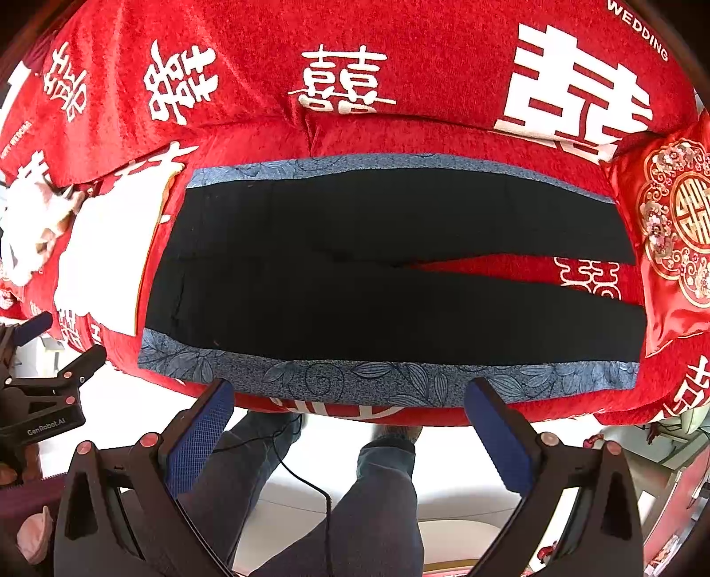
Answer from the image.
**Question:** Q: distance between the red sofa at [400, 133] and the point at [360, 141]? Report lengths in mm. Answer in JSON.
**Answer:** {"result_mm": 66}

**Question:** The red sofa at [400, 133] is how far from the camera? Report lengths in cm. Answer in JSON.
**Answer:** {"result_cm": 38.0}

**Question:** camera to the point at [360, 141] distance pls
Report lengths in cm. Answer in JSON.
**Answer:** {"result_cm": 38.4}

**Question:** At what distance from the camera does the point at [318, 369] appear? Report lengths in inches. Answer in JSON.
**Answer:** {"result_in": 11.4}

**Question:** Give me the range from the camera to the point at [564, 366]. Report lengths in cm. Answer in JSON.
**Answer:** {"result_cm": 25.9}

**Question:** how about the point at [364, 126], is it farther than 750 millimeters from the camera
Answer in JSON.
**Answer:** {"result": false}

